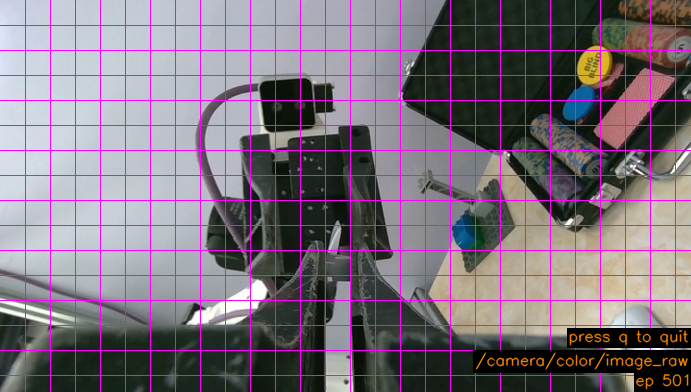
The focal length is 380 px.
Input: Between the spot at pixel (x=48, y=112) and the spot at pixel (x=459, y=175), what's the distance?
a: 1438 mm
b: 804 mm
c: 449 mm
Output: b
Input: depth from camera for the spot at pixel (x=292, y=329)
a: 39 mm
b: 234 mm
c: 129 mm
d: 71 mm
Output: d
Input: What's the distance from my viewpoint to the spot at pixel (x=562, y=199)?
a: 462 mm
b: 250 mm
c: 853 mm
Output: a
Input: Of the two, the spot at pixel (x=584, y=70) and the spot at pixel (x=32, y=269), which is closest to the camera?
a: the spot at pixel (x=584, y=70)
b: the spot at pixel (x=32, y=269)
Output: a
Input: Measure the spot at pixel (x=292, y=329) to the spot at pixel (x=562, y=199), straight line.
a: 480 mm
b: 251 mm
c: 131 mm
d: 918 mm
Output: a
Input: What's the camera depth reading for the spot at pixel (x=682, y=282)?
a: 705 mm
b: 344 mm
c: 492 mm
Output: b
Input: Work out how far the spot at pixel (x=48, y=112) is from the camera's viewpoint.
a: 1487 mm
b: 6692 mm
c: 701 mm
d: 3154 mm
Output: c
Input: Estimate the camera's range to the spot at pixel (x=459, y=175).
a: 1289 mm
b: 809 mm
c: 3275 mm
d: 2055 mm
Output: b
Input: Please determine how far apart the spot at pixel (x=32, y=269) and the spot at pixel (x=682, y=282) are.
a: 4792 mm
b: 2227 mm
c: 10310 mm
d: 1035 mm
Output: d
